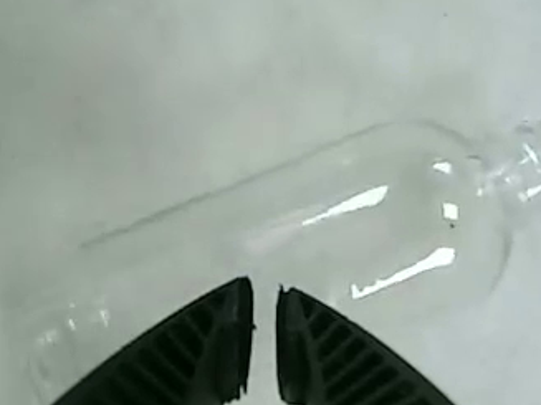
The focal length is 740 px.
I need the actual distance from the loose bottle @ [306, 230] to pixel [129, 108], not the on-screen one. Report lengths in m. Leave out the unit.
0.052

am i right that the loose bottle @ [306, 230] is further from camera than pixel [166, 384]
yes

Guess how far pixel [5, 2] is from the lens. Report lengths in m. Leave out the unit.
0.172

